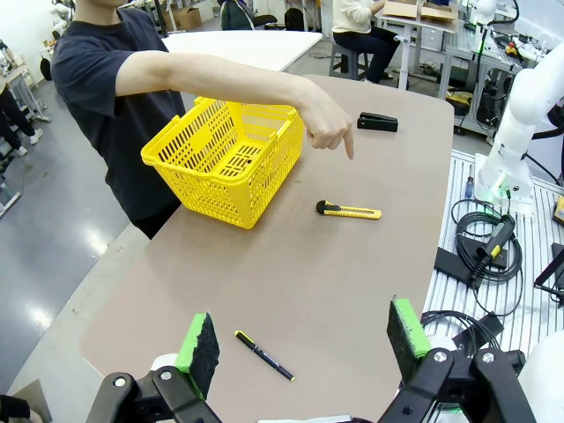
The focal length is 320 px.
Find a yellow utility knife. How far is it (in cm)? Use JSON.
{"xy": [350, 211], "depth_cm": 69.0}
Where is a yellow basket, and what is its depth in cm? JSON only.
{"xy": [239, 198], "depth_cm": 58.7}
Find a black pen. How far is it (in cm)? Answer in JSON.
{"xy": [263, 355], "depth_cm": 50.6}
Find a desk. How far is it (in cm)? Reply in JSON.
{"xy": [352, 282], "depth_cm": 58.9}
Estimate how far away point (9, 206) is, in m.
2.257
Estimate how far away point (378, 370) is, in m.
0.474
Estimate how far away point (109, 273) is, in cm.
169.4
